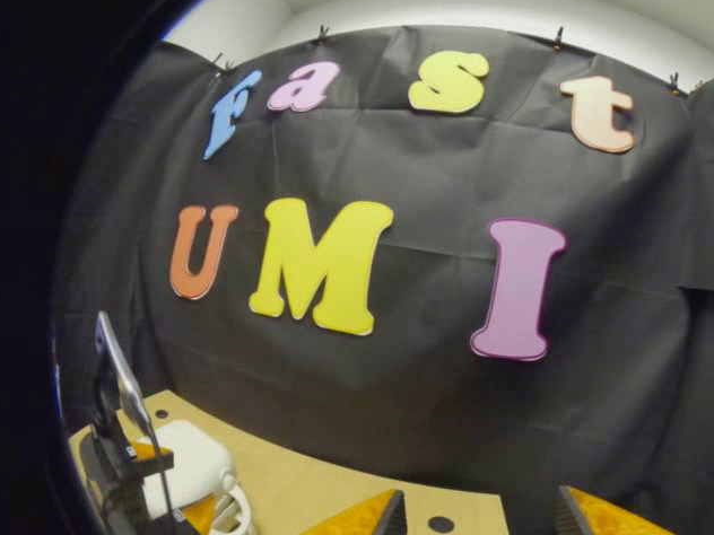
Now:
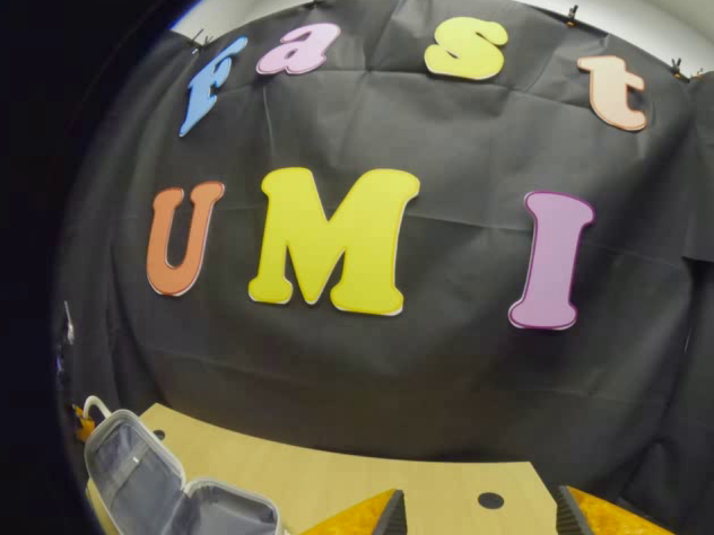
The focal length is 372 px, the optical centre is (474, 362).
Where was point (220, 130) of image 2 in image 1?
[236, 158]
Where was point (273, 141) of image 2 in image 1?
[277, 173]
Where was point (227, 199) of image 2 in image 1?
[239, 221]
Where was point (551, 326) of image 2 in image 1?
[518, 357]
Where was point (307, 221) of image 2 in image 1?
[298, 246]
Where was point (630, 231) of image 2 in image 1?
[612, 259]
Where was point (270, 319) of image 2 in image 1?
[264, 329]
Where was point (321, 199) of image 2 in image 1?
[310, 227]
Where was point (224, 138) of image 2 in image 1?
[239, 166]
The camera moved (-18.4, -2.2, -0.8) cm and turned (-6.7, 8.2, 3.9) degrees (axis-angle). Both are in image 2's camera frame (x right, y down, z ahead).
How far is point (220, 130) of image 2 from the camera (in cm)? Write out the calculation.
Same point in image 1: (236, 158)
Lens distortion: too large to triangulate
Depth by eye ≈ 53.9 cm
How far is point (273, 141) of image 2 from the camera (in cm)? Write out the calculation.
Same point in image 1: (277, 173)
Lens distortion: too large to triangulate
Depth by eye ≈ 56.8 cm
